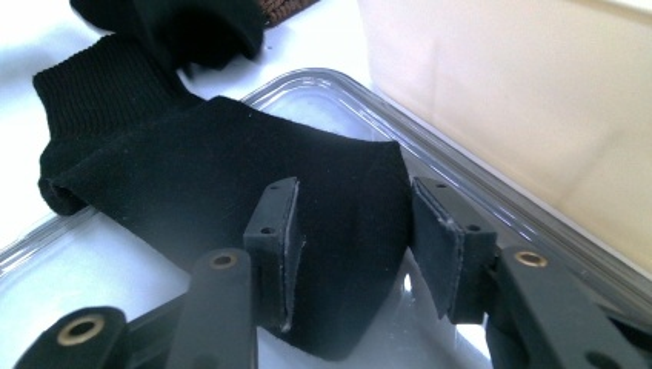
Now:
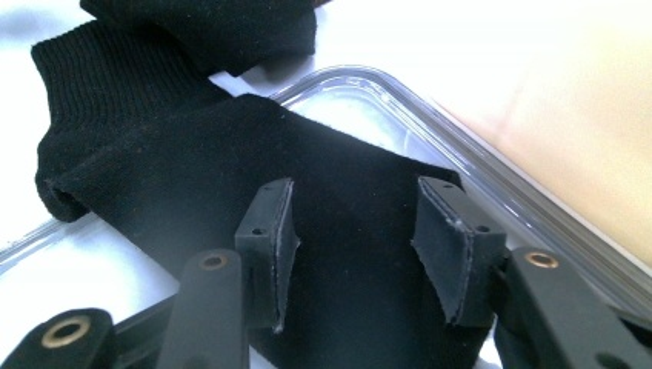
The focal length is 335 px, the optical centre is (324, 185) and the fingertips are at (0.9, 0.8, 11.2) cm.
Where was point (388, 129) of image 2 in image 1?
[343, 119]
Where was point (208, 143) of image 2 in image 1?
[186, 143]
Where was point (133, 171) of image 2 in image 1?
[121, 168]
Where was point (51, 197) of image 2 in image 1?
[52, 194]
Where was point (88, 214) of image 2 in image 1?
[85, 208]
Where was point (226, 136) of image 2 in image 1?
[202, 135]
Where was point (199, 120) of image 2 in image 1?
[177, 124]
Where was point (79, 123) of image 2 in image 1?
[74, 136]
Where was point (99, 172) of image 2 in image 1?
[92, 170]
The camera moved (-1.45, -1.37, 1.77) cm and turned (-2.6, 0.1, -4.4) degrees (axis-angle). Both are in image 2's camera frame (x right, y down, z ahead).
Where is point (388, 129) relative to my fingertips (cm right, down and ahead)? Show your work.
In image 1: (343, 119)
Lens distortion: small
Without the rotation = (343, 119) rotated by (2.6, -0.1, 4.4) degrees = (348, 105)
Disparity in x = 348 - 388 = -40 px
Pixels from centre = 348 - 324 = 24 px
Depth = (focal length × move right - pixels from centre × move ahead) / disparity = (335 × (-1.45) - 24 × 1.77) / (-40) = (-485.75 - 42.48) / (-40) = -528.23 / (-40) = 13.2 cm
Right of the camera = (x - centre x) × depth / focal length = (388 - 324) × 13.2 / 335 = 2.5 cm
Down from the camera = (y - centre y) × depth / focal length = (129 - 185) × 13.2 / 335 = -2.2 cm
Offset = (right, down, depth) - fingertips = (2.5, -2.2, 13.2) - (0.9, 0.8, 11.2) = (1.6, -3.0, 2.0) cm
If I closed now, would that point be between the fingertips? no
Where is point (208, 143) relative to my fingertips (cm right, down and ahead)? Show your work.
In image 1: (186, 143)
Lens distortion: small
Without the rotation = (186, 143) rotated by (2.6, -0.1, 4.4) degrees = (189, 117)
Disparity in y = 117 - 143 = -26 px
Pixels from centre = 117 - 185 = -68 px
Depth = (focal length × move down - pixels from centre × move ahead) / disparity = (335 × (-1.37) - (-68) × 1.77) / (-26) = (-458.95 - (-120.36)) / (-26) = -338.59 / (-26) = 13.0 cm
Right of the camera = (x - centre x) × depth / focal length = (208 - 324) × 13.0 / 335 = -4.5 cm
Down from the camera = (y - centre y) × depth / focal length = (143 - 185) × 13.0 / 335 = -1.6 cm
Offset = (right, down, depth) - fingertips = (-4.5, -1.6, 13.0) - (0.9, 0.8, 11.2) = (-5.4, -2.4, 1.8) cm
If I closed now, would that point be between the fingertips? no
